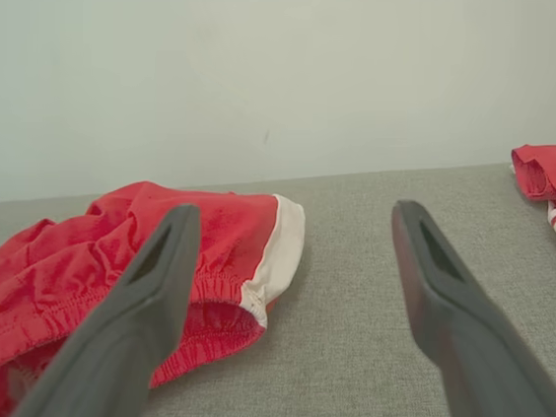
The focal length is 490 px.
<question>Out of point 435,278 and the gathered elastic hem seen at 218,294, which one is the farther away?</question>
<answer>The gathered elastic hem seen at 218,294.</answer>
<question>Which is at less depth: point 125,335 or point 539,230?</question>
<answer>Point 125,335.</answer>
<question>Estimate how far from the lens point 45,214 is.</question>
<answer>48.3 cm.</answer>
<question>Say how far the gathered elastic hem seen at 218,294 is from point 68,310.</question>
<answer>6.9 cm.</answer>
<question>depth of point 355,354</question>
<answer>26.6 cm.</answer>
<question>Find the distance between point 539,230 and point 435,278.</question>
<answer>31.2 cm.</answer>
